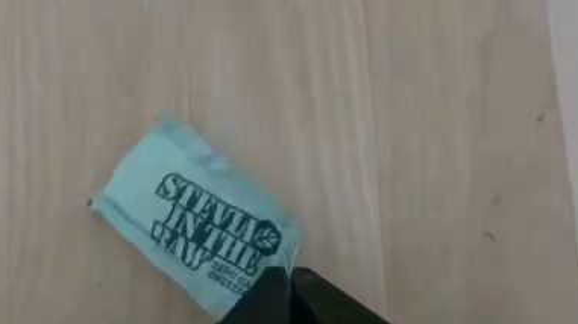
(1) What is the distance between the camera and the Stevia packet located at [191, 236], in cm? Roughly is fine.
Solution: 12 cm.
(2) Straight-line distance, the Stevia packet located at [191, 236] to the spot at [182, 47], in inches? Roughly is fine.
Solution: 2 in.
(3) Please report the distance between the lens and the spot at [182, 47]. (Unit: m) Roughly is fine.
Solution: 0.13 m.
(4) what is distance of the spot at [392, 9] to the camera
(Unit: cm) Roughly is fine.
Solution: 14 cm.
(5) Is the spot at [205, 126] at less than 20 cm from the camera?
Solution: Yes.
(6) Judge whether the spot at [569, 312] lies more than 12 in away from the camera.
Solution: No.
